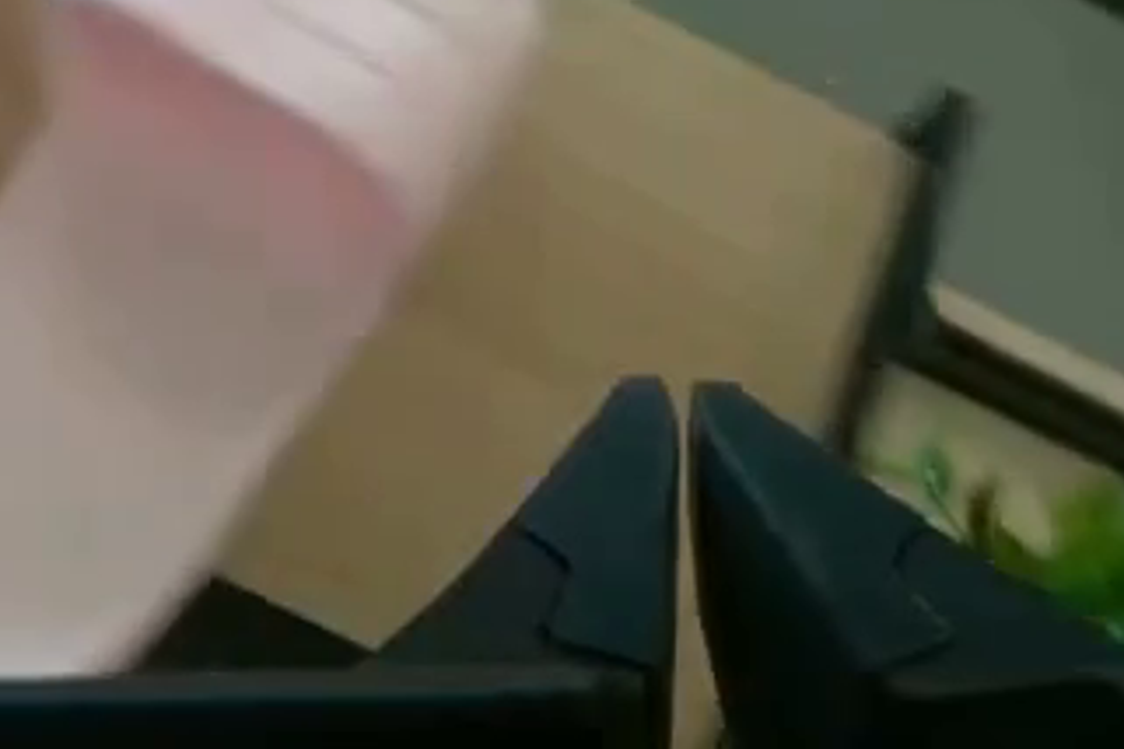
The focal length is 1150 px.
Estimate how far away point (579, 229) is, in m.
0.33
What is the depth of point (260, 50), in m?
0.25
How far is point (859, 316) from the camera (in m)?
0.34
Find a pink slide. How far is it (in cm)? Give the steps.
Position in the image: (295, 26)
Opposite edges: (27, 155), (348, 355)
Size in pixels = sqrt((348 - 27)^2 + (355 - 155)^2) = 378 px
Physical size: about 8.2 cm
Distance from the camera = focal length * physical size / size in pixels = 1150 * 8.2 / 378 = 24.9 cm
